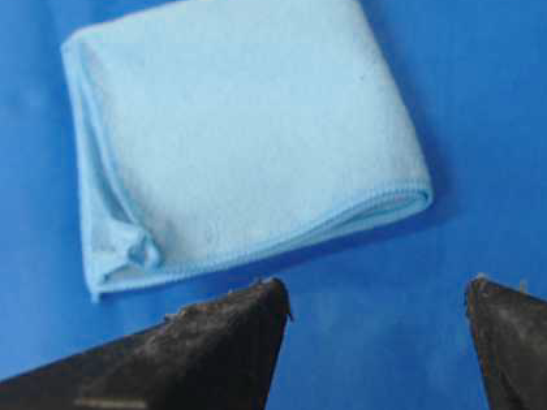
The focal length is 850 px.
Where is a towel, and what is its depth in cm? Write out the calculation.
Position in the image: (238, 123)
Endpoints: (77, 164), (391, 76)
Size in the image = sqrt((391 - 77)^2 + (164 - 76)^2) = 326 px
Physical size ≈ 14.1 cm
Depth = focal length * physical size / size in the image = 850 * 14.1 / 326 = 36.8 cm
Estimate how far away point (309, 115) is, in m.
0.366
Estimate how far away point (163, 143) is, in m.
0.367
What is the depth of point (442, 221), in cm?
35.3
